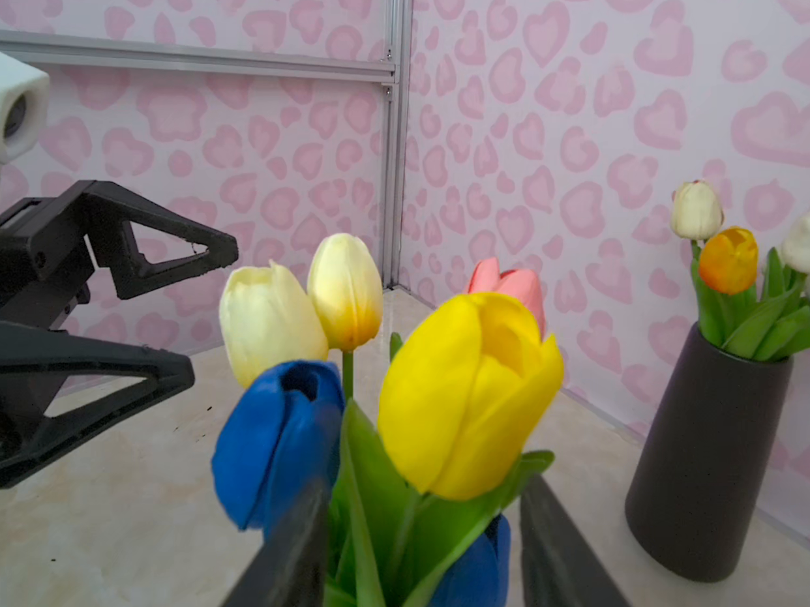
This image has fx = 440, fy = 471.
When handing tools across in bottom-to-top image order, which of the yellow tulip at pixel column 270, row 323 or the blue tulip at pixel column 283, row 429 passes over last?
the yellow tulip

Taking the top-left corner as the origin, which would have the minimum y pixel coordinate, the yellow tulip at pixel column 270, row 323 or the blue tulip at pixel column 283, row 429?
the yellow tulip

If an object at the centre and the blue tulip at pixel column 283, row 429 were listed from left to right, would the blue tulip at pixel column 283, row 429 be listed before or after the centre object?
before

